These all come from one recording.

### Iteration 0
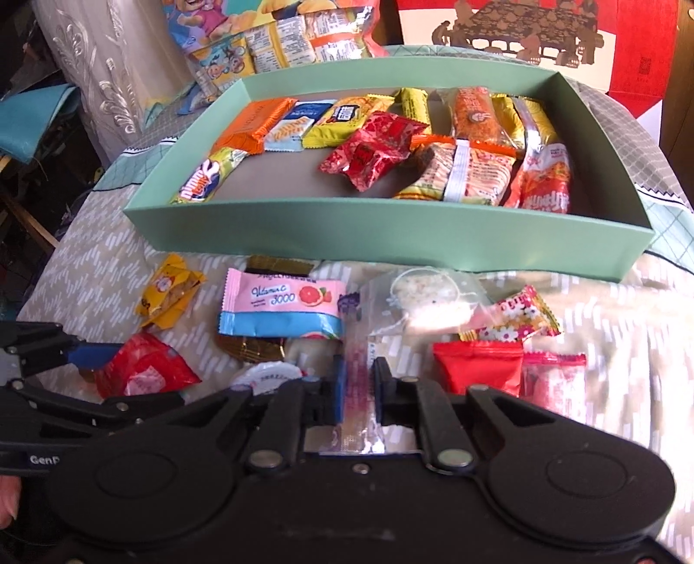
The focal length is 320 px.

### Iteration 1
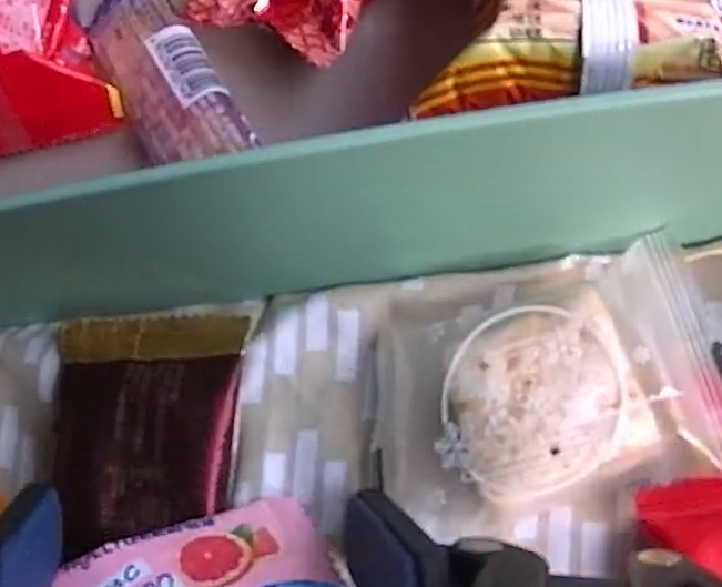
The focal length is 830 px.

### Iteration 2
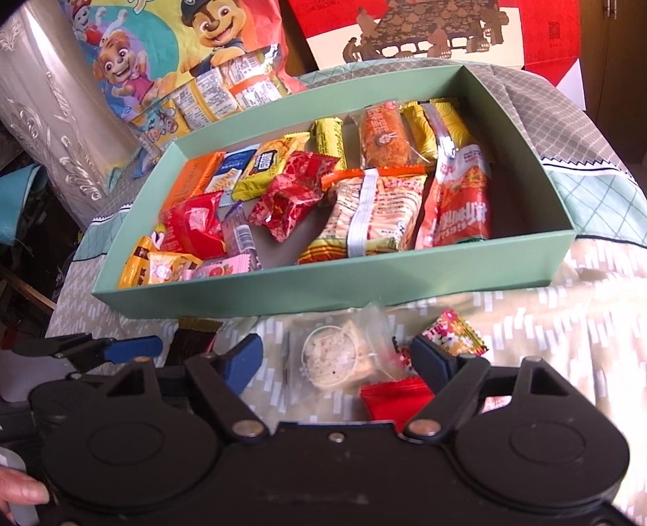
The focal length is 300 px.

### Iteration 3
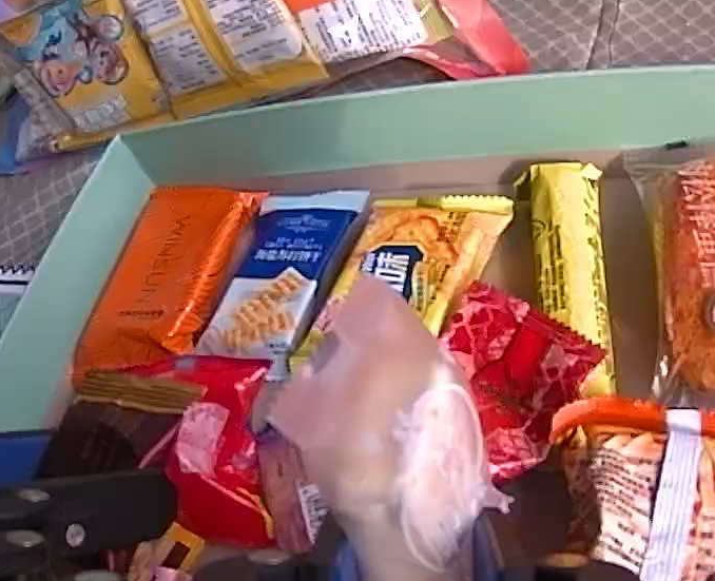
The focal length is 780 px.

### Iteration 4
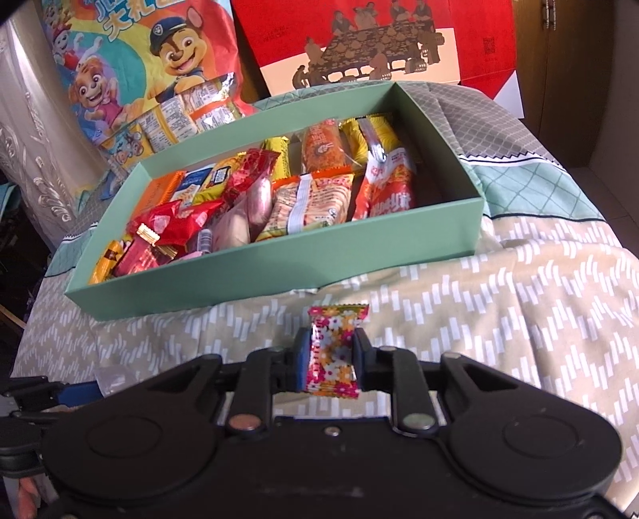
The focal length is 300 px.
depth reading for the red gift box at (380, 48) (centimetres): 41.0
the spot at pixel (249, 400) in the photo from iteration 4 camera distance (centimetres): 6.3
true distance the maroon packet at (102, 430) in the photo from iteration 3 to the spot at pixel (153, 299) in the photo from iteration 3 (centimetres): 13.8
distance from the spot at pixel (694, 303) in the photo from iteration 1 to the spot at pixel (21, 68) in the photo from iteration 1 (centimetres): 18.5
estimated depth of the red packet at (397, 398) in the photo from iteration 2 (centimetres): 14.7
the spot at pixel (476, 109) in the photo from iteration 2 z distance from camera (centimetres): 24.7
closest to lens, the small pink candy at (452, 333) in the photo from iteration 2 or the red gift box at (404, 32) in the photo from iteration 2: small pink candy
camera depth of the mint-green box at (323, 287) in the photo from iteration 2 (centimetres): 17.4
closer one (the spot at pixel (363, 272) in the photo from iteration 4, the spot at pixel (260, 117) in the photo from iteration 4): spot at pixel (363, 272) in the photo from iteration 4
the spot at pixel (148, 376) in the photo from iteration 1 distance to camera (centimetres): 18.6
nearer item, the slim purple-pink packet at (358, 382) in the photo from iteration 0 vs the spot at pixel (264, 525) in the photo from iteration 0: spot at pixel (264, 525) in the photo from iteration 0
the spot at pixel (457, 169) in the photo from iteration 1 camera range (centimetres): 14.6
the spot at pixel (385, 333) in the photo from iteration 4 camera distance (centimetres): 18.4
